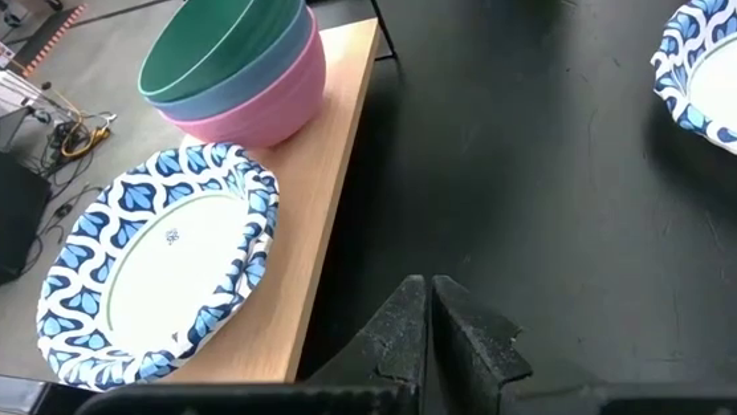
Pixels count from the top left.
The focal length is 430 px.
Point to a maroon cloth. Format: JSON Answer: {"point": null}
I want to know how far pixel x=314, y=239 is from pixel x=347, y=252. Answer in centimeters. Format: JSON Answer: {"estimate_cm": 4.6}
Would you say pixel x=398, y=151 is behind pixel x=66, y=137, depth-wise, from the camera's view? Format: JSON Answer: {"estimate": false}
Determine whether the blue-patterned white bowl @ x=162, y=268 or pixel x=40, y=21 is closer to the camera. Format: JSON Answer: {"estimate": "blue-patterned white bowl @ x=162, y=268"}
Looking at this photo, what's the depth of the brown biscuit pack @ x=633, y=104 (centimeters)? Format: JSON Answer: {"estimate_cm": null}
